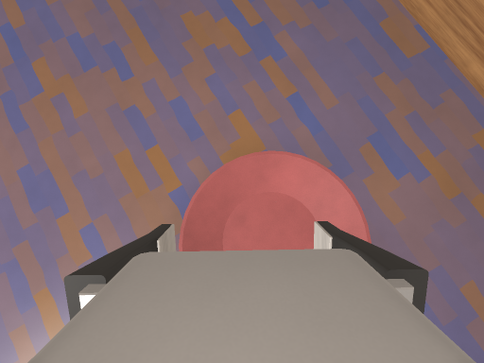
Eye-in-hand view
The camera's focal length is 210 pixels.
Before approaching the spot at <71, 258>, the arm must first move 0.17 meters left and 0.05 meters down.
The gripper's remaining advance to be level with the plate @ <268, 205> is 0.07 meters.
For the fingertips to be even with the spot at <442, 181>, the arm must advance 0.08 meters.
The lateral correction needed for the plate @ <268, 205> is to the right.
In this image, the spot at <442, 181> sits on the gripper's right.
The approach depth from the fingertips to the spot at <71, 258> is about 0.06 meters.
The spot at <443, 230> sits 0.21 meters from the gripper's fingertips.
